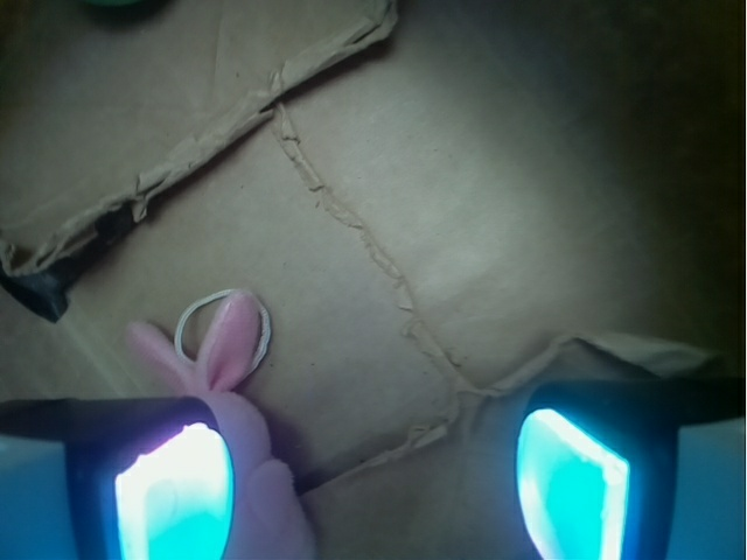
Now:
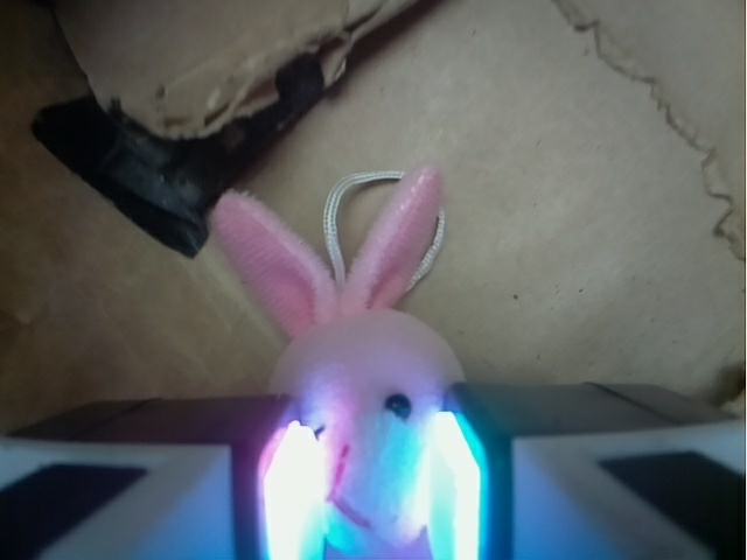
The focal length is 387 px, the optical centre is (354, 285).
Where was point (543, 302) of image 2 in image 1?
[280, 371]
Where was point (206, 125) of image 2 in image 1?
[41, 263]
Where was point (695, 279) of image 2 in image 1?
[384, 363]
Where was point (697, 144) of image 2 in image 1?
[390, 272]
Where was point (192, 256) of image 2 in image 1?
[54, 321]
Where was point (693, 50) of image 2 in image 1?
[399, 204]
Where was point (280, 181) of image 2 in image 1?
[113, 275]
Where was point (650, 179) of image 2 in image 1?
[356, 294]
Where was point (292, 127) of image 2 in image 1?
[121, 240]
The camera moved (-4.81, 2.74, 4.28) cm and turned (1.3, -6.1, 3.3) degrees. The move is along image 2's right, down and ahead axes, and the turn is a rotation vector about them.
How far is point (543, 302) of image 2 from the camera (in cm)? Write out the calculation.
In image 1: (280, 371)
Lens distortion: small
Without the rotation = (280, 371) rotated by (-1.3, 6.1, -3.3) degrees = (327, 382)
Shift in x = 327 - 543 = -216 px
Pixels from centre = 327 - 354 = -27 px
Depth = (focal length * move right - pixels from centre * move ahead) / shift = (387 * (-4.81) - (-27) * 4.28) / (-216) = (-1861.47 - (-115.56)) / (-216) = -1745.91 / (-216) = 8.1 cm
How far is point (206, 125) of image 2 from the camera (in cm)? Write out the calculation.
In image 1: (41, 263)
Lens distortion: too large to triangulate
Estimated depth: about 6.2 cm
